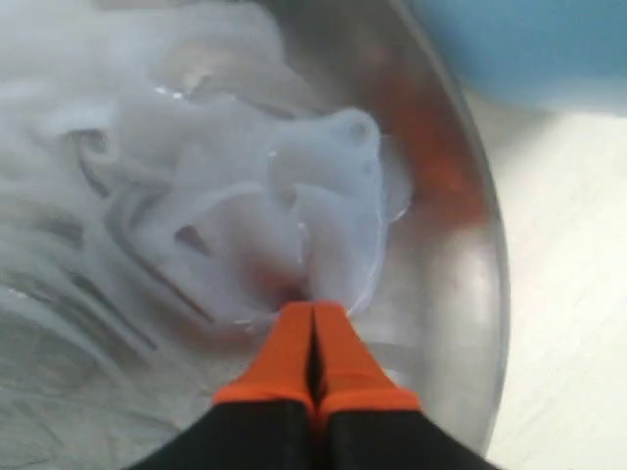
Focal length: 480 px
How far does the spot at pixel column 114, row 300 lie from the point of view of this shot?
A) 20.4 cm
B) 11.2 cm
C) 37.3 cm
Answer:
B
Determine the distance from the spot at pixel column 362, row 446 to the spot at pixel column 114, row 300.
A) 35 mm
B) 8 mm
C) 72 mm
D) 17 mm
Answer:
C
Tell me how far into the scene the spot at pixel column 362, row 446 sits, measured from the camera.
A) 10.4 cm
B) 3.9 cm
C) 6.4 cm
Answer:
C
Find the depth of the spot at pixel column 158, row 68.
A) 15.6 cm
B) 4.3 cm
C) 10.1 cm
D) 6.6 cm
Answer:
C
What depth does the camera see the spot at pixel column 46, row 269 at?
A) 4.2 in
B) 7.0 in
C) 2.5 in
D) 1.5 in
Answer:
A
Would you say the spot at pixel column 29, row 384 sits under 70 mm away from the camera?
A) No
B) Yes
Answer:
A
